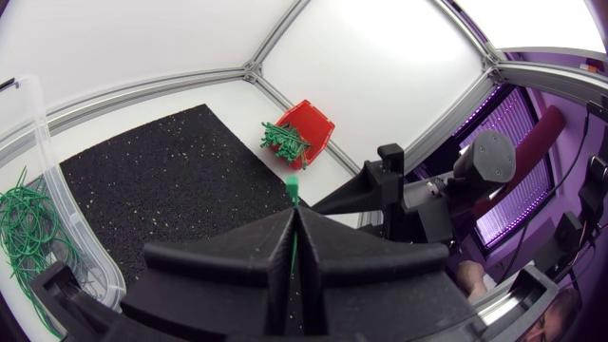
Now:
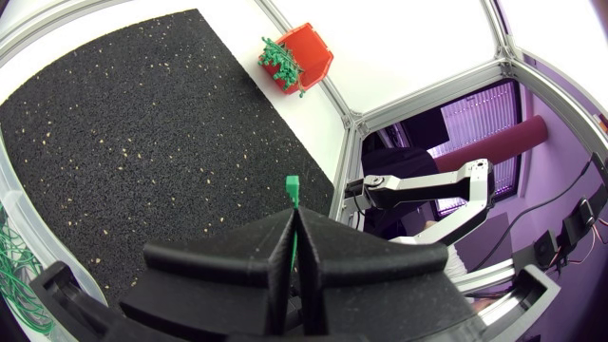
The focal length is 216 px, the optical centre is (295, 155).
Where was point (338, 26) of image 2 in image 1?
[334, 95]
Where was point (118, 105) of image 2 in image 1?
[147, 186]
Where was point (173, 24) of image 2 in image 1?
[186, 119]
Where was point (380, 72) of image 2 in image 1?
[382, 128]
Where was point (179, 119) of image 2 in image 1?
[198, 197]
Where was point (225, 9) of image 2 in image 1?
[231, 101]
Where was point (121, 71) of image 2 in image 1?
[147, 160]
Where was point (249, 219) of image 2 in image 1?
hidden
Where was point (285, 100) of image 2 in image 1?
[296, 174]
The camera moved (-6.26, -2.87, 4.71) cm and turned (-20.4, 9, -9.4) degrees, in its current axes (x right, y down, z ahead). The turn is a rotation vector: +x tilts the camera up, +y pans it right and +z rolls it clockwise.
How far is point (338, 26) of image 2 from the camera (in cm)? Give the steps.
Same point in image 1: (334, 95)
Lens distortion: too large to triangulate
Estimated depth ≈ 65.8 cm
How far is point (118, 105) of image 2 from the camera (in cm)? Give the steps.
Same point in image 1: (147, 186)
Lens distortion: too large to triangulate
Estimated depth ≈ 21.1 cm
